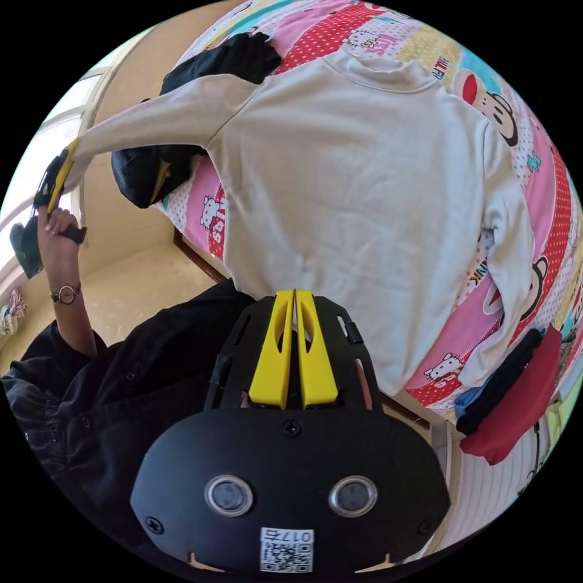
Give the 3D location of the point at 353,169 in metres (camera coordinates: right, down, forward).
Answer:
(0.103, -0.217, 0.230)

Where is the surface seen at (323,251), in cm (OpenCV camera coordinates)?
(5.8, -8.6, 30.7)

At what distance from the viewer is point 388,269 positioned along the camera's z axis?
0.874ft

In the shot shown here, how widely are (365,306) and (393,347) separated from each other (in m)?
0.12

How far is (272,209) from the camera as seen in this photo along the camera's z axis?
0.32m

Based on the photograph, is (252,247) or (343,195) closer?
(343,195)

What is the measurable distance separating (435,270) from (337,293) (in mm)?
189

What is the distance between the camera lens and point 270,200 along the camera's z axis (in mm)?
310

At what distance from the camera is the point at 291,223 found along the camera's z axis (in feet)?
1.02

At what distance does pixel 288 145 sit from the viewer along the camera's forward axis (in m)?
0.25

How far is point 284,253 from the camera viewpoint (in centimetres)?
34.9

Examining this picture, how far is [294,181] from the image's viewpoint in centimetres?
27.5

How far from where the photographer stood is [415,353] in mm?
294

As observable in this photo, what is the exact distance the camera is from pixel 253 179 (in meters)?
0.30

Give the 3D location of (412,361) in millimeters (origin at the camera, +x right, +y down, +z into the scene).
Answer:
(262, 138, 303)

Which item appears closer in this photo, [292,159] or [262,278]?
[292,159]

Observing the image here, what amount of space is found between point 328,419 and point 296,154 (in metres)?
0.37

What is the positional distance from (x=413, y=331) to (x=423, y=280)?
4.12 inches

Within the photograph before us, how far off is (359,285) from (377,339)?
12.7 cm

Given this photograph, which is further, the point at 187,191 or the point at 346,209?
the point at 187,191

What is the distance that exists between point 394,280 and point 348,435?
0.29 metres
